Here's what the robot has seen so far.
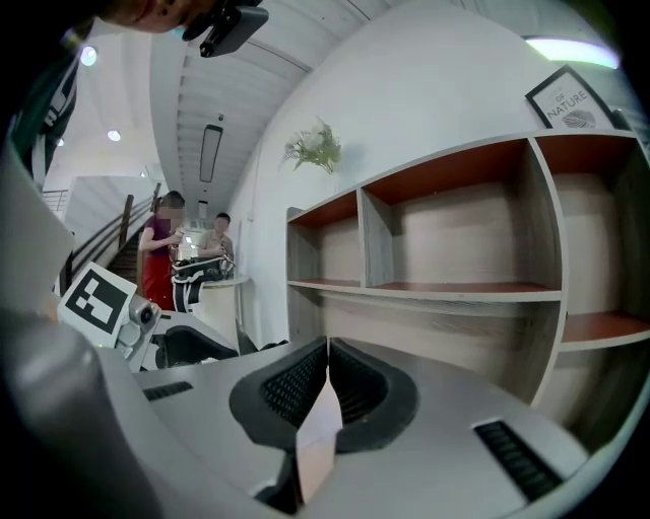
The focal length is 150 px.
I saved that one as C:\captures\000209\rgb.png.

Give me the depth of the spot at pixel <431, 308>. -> 1.0 ft
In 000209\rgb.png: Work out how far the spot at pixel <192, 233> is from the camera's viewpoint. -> 13.3 ft
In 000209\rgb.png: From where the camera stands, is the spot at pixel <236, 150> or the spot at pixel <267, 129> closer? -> the spot at pixel <267, 129>
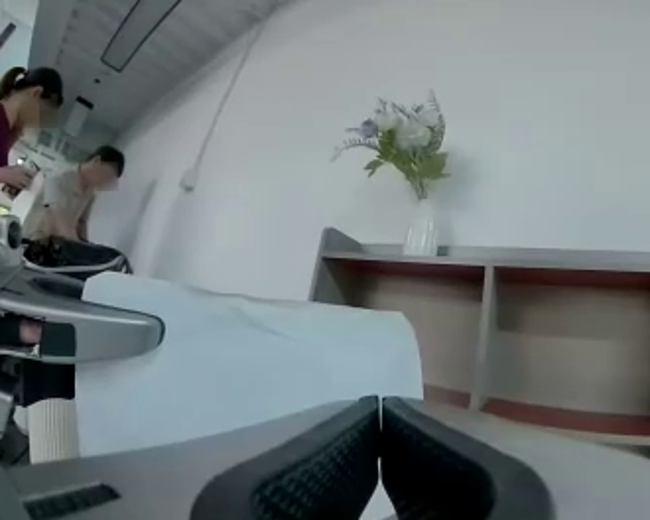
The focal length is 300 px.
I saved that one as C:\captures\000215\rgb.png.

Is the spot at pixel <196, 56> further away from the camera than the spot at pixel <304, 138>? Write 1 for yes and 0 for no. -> 1
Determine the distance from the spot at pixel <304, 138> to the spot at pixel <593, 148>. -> 2.7 ft
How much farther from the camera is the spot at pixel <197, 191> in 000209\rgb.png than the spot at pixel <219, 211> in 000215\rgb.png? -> 5.0 ft
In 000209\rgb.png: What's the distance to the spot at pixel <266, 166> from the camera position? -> 4.1 ft
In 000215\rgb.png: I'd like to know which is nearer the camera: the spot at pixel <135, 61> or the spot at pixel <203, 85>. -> the spot at pixel <203, 85>
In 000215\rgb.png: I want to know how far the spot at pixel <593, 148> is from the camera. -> 1.4 ft
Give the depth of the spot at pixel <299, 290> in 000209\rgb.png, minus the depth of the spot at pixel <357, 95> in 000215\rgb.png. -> -1.0 ft
